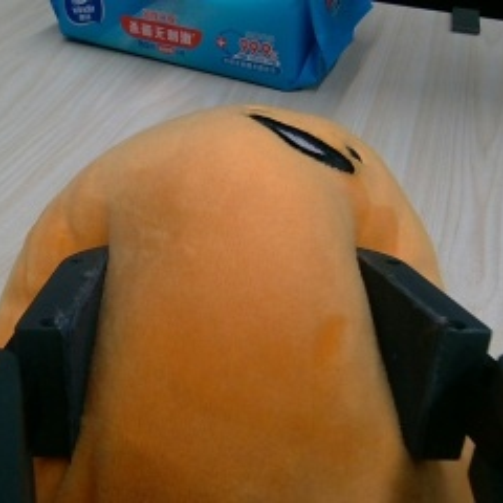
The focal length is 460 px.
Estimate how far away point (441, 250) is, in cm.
20.5
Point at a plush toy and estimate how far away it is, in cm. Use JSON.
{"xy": [233, 204], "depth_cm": 8.6}
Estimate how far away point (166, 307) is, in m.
0.082
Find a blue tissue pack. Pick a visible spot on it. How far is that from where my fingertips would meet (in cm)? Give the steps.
Where the fingertips would meet: at (227, 281), depth ~ 11.4 cm
Blue tissue pack: at (267, 42), depth ~ 27.8 cm
Forward = object depth - fingertip depth = 27.8 - 11.4 = 16.4 cm
Right of the fingertips ~ 3.9 cm
Down from the fingertips ~ -13.6 cm
Distance = sqrt(forward**2 + right**2 + down**2) = sqrt(16.4**2 + 3.9**2 + (-13.6)**2) = 21.7 cm
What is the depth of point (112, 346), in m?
0.083
